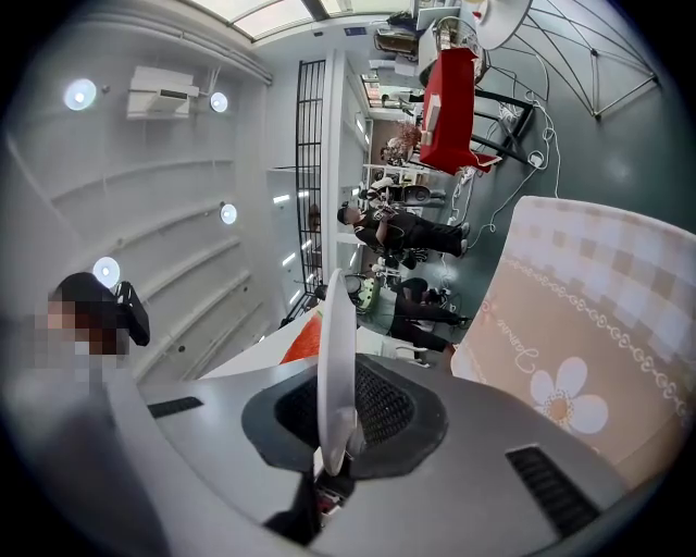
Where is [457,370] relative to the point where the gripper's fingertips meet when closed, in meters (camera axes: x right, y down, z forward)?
(0.396, 0.298, 0.383)

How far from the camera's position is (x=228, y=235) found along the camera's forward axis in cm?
521.4

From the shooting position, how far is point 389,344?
7.866ft

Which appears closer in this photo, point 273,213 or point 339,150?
point 339,150

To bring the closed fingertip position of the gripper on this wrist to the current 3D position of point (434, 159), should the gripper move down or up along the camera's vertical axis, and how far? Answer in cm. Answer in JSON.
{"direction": "up", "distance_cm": 89.3}

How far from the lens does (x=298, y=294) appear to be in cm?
925.4

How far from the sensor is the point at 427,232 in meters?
1.680

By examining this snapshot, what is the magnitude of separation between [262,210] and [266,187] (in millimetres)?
852

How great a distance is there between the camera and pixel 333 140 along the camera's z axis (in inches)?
140.22

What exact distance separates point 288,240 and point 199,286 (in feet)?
14.828

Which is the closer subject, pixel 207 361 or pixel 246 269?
pixel 207 361

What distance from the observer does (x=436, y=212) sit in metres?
2.898

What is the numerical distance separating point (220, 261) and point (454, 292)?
6.813m

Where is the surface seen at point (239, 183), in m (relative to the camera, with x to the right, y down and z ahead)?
(-3.924, -3.227, 4.781)

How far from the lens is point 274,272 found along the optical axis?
668.7 centimetres

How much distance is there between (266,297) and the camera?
7334 millimetres

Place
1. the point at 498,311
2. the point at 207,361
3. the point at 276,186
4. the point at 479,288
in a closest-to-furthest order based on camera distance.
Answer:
1. the point at 498,311
2. the point at 479,288
3. the point at 207,361
4. the point at 276,186

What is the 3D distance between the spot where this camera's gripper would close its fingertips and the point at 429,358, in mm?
2686

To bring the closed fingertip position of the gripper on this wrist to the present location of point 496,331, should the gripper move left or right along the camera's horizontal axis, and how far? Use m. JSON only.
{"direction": "right", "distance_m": 0.404}

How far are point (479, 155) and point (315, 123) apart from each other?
15.818 ft

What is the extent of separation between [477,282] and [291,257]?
8.236 m

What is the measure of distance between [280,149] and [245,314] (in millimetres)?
6497

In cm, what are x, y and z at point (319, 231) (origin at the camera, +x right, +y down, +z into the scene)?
(-105.0, -144.9, 539.9)

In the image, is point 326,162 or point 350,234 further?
point 350,234

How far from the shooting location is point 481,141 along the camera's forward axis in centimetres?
75.0

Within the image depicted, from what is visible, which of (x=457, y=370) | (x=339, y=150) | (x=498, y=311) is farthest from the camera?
(x=339, y=150)

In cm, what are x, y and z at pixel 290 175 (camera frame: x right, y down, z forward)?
(-269.3, -446.4, 659.6)
